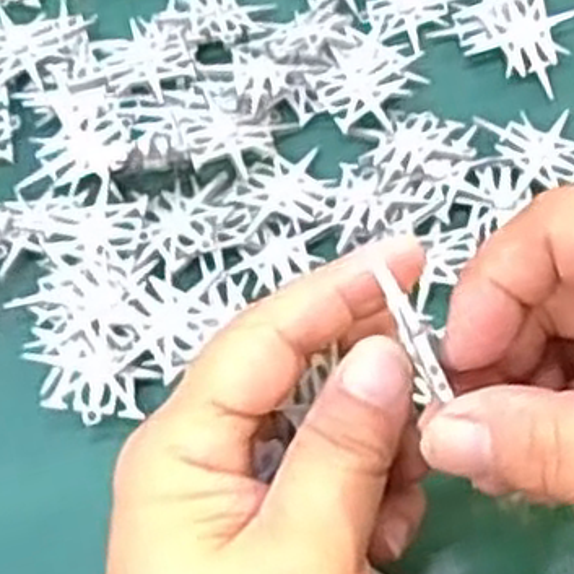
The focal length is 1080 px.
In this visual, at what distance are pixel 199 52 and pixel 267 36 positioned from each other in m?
0.024

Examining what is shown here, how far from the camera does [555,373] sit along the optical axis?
0.817 feet

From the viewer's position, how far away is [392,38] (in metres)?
0.375

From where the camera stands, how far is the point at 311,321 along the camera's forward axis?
9.62 inches

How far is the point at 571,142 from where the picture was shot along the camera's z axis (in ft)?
1.140

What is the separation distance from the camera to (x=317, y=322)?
245 mm

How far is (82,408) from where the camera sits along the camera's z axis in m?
0.328

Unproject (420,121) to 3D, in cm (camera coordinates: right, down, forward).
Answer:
(4.4, -5.5, 35.7)

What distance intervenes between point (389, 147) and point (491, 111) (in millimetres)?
38

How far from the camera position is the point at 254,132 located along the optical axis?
14.13 inches

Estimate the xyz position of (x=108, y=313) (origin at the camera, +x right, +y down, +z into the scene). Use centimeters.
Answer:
(-5.2, 0.7, 33.6)

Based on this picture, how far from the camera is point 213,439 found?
0.787 feet

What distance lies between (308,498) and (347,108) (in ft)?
0.537

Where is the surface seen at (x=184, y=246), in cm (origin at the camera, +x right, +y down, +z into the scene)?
(-3.1, -1.3, 34.5)

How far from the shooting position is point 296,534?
22.8cm
